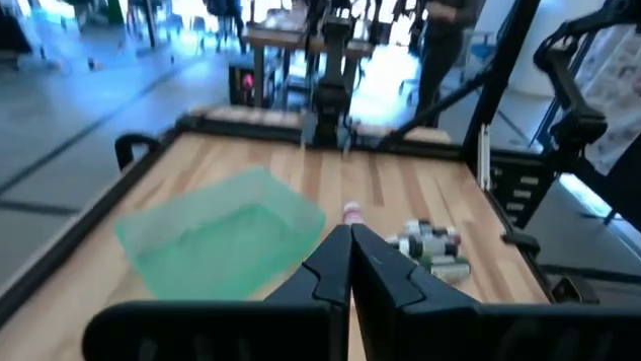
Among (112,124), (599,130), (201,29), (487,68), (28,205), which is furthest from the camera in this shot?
(201,29)

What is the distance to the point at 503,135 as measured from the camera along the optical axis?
10.114ft

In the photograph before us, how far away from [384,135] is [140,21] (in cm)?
482.8

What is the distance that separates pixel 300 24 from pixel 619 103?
2.256 m

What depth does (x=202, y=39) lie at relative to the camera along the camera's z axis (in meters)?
4.372

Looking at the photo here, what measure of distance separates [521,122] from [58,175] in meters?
3.971

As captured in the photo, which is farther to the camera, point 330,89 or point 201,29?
point 201,29

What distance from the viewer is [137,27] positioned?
4.457 meters

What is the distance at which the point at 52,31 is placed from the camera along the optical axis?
4.076 meters

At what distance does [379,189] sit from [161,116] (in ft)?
8.150

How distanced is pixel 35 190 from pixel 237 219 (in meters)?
1.896

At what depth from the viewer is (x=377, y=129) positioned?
926mm

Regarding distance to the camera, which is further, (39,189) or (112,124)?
(112,124)

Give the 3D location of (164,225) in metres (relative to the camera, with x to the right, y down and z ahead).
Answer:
(-0.241, 0.070, 0.507)

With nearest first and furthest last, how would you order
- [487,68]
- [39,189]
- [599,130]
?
[487,68] → [599,130] → [39,189]

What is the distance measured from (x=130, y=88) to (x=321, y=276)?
361.2 cm

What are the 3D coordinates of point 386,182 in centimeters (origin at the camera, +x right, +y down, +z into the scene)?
(14.5, 0.4, 72.4)

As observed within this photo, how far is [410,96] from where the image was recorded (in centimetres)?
337.0

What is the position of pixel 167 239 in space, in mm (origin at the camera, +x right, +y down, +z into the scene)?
(-242, 94, 517)

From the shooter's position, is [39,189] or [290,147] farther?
[39,189]

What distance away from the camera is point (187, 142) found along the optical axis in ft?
2.549

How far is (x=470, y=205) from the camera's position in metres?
0.681

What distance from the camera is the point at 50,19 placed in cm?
415.1
